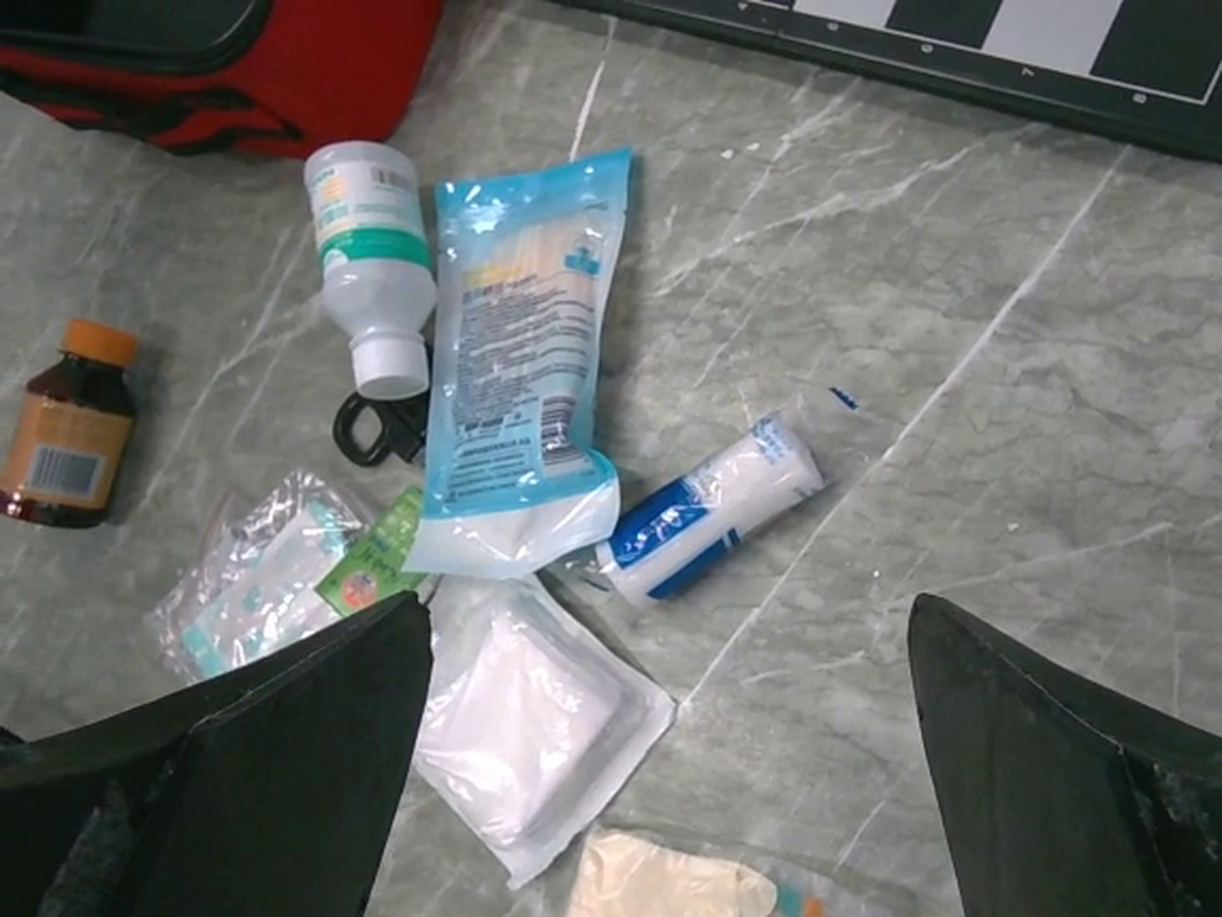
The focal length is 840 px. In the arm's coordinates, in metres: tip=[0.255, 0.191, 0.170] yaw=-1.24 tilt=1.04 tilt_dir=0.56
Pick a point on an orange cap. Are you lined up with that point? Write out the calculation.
Orange cap: at (88, 340)
Where the gripper would land if it went straight down: (855, 612)
Error right in the image ≈ -0.357 m
Error up in the image ≈ 0.129 m
Image right, in the arm's axes = (cos(yaw), sin(yaw)) = (cos(-1.24), sin(-1.24)) = (0.325, -0.946)
Image up, in the arm's axes = (-sin(yaw), cos(yaw)) = (0.946, 0.325)
Move = error right × image right + error up × image up = -0.357 × (0.325, -0.946) + 0.129 × (0.946, 0.325) = (0.006, 0.380) m
Goal = tip + move = (0.255, 0.191) + (0.006, 0.380) = (0.261, 0.571) m
Distance to move = √(0.006² + 0.380²) = 0.380 m
Lined up (within 0.02 m)? 0.380 ≥ 0.02, so no
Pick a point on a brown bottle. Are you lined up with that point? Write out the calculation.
Brown bottle: at (77, 410)
Where the gripper would land if it went straight down: (855, 612)
Error right in the image ≈ -0.359 m
Error up in the image ≈ 0.095 m
Image right, in the arm's axes = (cos(yaw), sin(yaw)) = (cos(-1.24), sin(-1.24)) = (0.325, -0.946)
Image up, in the arm's axes = (-sin(yaw), cos(yaw)) = (0.946, 0.325)
Move = error right × image right + error up × image up = -0.359 × (0.325, -0.946) + 0.095 × (0.946, 0.325) = (-0.027, 0.370) m
Goal = tip + move = (0.255, 0.191) + (-0.027, 0.370) = (0.228, 0.561) m
Distance to move = √((-0.027)² + 0.370²) = 0.371 m
Lined up (within 0.02 m)? 0.371 ≥ 0.02, so no
